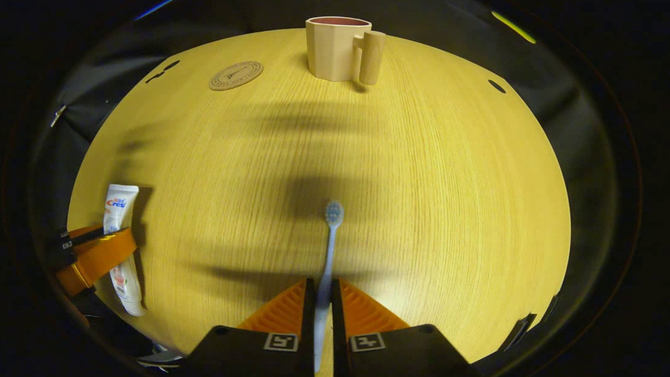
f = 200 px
**Question:** What's the depth to the spot at pixel (261, 267) (cm)?
**Answer:** 12.7 centimeters

**Question:** Let me know whether the spot at pixel (159, 223) is farther from the camera than 5.3 centimeters. Reply YES or NO.
**Answer:** YES

**Question:** The table @ (448, 186): more than 7.2 centimeters from the lens or not? Reply YES or NO.
**Answer:** YES

**Question:** Find the toothbrush and give the pixel.
**Answer:** (327, 254)

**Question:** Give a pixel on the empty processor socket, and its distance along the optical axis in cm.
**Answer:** I don't see an empty processor socket.

